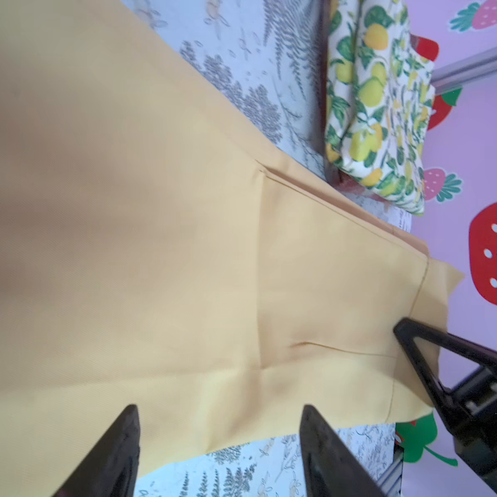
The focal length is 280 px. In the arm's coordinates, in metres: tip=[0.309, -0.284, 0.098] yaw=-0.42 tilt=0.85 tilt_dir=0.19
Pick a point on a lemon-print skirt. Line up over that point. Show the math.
Lemon-print skirt: at (380, 92)
Spot straight below the gripper: (116, 356)
Offset right in the picture ≈ 0.207 m
Offset up in the picture ≈ 0.186 m
Picture right, in the arm's axes = (cos(yaw), sin(yaw)) = (cos(-0.42), sin(-0.42)) = (0.913, -0.408)
Picture up, in the arm's axes = (-sin(yaw), cos(yaw)) = (0.408, 0.913)
Move = offset right · picture right + offset up · picture up = 0.207 · (0.913, -0.408) + 0.186 · (0.408, 0.913) = (0.265, 0.085) m
Target = tip + move = (0.309, -0.284) + (0.265, 0.085) = (0.574, -0.199) m
Length of the move = √(0.265² + 0.085²) = 0.278 m
Lined up to begin with (within 0.02 m)? 0.278 ≥ 0.02, so no
